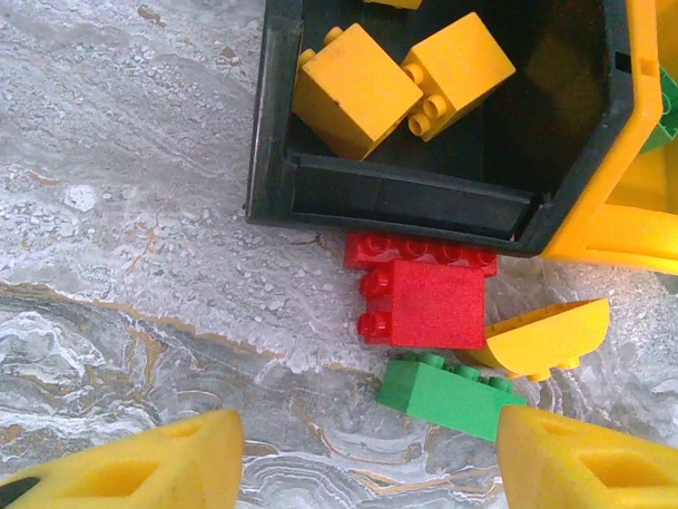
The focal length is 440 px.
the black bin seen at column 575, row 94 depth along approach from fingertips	10.3 centimeters
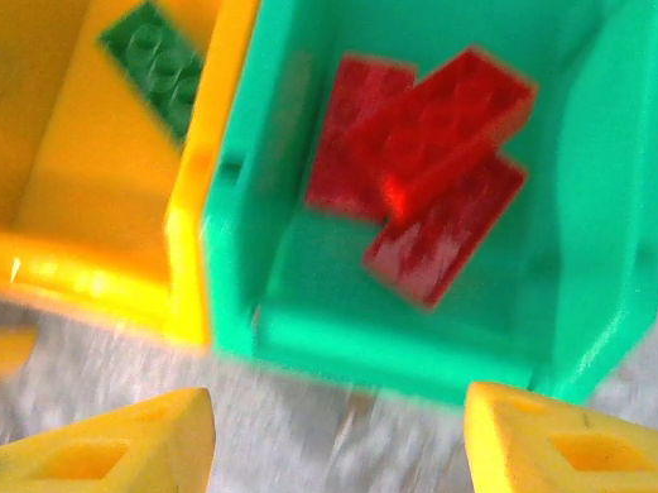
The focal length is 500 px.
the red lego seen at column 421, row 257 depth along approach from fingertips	8.9 centimeters
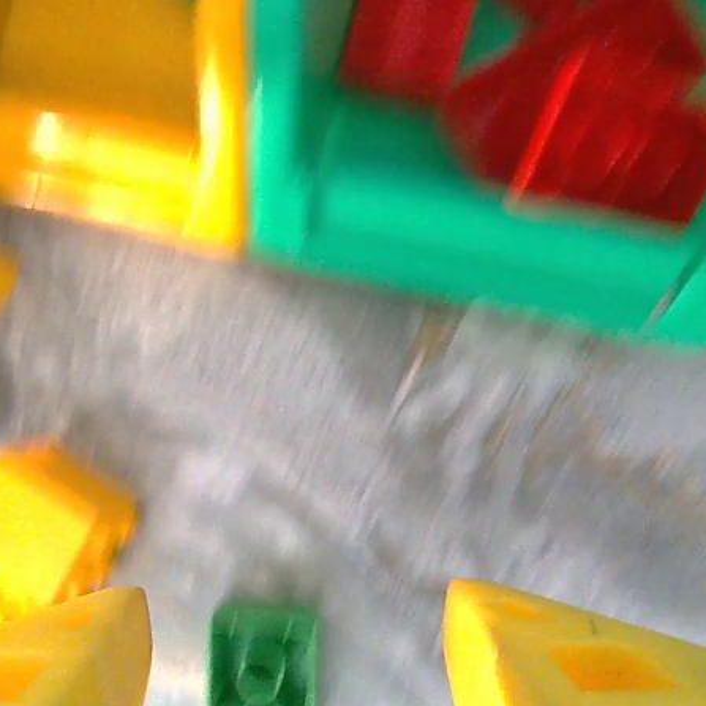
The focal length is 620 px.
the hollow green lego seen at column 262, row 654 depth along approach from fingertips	6.1 centimeters
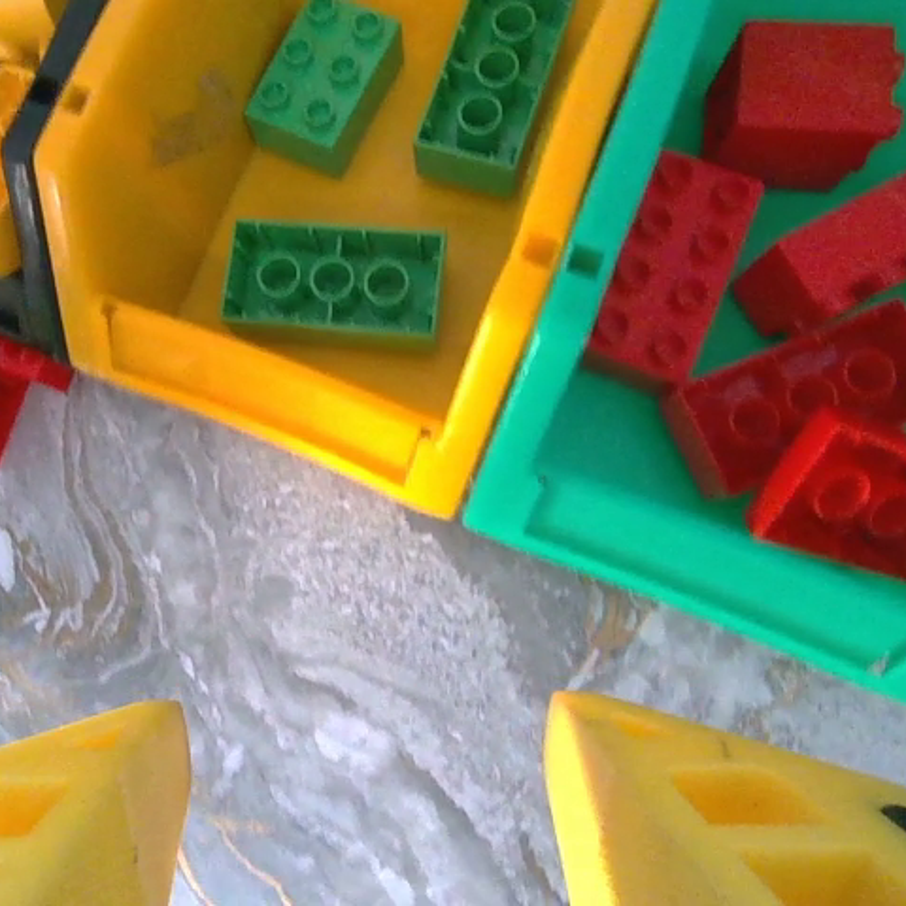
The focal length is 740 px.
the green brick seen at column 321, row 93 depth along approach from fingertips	18.5 centimeters
